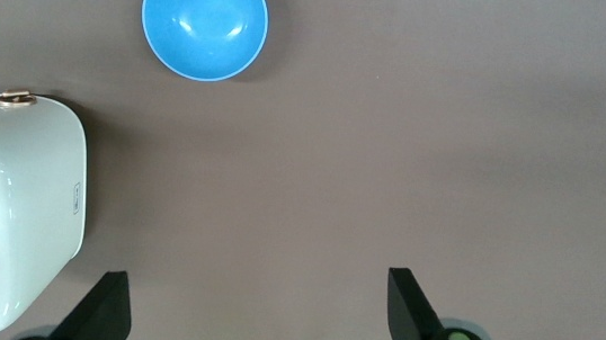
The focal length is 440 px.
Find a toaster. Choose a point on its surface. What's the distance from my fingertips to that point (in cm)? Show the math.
Where the fingertips would meet: at (261, 277), depth ~ 16.4 cm
Toaster: at (6, 158), depth ~ 40.9 cm
Ahead = object depth - fingertip depth = 40.9 - 16.4 = 24.5 cm
Right of the fingertips ~ -25.7 cm
Down from the fingertips ~ -1.9 cm
Distance = sqrt(ahead**2 + right**2 + down**2) = sqrt(24.5**2 + (-25.7)**2 + (-1.9)**2) = 35.6 cm
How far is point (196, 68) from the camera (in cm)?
49.8
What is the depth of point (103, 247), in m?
0.603
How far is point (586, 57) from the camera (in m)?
0.532
